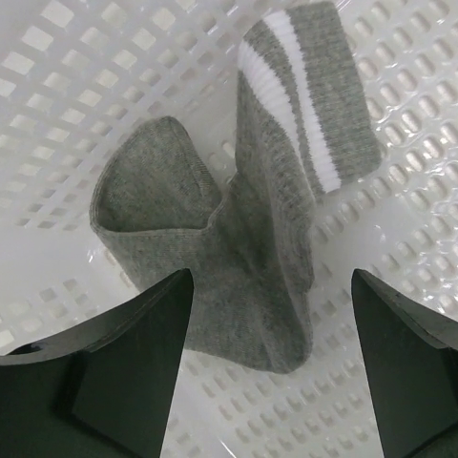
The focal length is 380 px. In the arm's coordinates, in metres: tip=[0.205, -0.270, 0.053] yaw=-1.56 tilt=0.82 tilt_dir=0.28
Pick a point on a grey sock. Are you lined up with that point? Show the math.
Grey sock: pixel (255, 219)
Spot straight below the gripper: (282, 261)
Error right in the picture ≈ -0.015 m
Error up in the picture ≈ 0.018 m
Picture right, in the arm's axes = (cos(yaw), sin(yaw)) = (cos(-1.56), sin(-1.56)) = (0.011, -1.000)
Picture up, in the arm's axes = (-sin(yaw), cos(yaw)) = (1.000, 0.011)
Move = error right · picture right + error up · picture up = -0.015 · (0.011, -1.000) + 0.018 · (1.000, 0.011) = (0.018, 0.015) m
Target = tip + move = (0.205, -0.270) + (0.018, 0.015) = (0.223, -0.255) m
Distance to move = √(0.018² + 0.015²) = 0.023 m
Lined up (within 0.02 m)? 0.023 ≥ 0.02, so no
